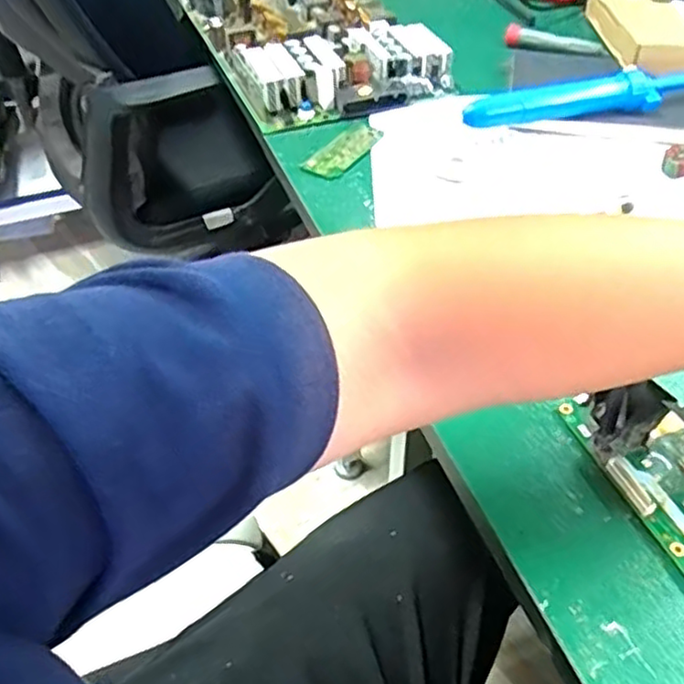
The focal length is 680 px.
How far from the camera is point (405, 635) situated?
0.507 meters

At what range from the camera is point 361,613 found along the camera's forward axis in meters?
0.509

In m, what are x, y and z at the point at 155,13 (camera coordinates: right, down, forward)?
(-0.362, -0.640, 1.390)

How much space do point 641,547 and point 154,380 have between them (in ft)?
0.841

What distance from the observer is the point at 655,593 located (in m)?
0.306

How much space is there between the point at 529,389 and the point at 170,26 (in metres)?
1.379

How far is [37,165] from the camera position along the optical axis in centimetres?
177.4

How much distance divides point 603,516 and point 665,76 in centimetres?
46.8

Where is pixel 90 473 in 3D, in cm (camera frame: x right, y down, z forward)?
(-6.7, 3.6, 18.5)

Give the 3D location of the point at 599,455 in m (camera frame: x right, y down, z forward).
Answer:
(0.141, 0.062, 0.361)

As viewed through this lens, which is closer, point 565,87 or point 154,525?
point 154,525

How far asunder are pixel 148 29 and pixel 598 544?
1388 mm

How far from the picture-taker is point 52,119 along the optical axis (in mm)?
1291

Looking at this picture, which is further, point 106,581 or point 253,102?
point 253,102

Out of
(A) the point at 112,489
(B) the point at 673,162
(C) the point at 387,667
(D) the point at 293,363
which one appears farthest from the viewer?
(B) the point at 673,162

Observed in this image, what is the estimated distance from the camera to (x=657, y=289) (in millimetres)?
254

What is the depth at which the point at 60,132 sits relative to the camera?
50.15 inches

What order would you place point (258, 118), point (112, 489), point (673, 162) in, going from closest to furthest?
point (112, 489)
point (673, 162)
point (258, 118)

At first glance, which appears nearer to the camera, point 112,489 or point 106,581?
point 112,489

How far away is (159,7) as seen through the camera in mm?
1379

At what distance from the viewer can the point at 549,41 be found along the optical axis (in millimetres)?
746

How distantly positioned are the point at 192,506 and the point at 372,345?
80mm

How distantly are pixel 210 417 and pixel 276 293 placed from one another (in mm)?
52
